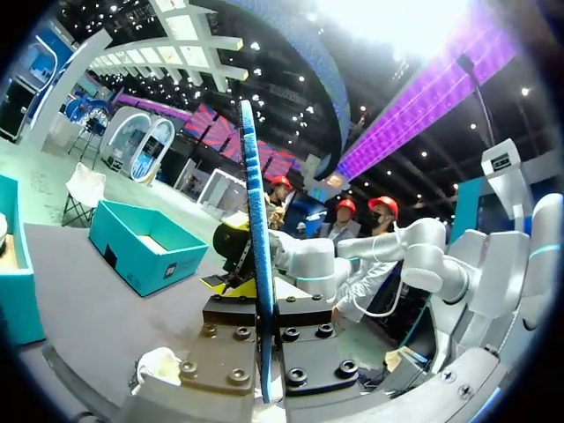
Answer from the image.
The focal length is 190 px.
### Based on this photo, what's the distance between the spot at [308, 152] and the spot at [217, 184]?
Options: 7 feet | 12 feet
12 feet

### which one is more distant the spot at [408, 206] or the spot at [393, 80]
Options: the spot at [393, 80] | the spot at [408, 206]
the spot at [408, 206]

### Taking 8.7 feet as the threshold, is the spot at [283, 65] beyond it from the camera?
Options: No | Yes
Yes

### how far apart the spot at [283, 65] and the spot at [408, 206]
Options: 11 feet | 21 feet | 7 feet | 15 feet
21 feet

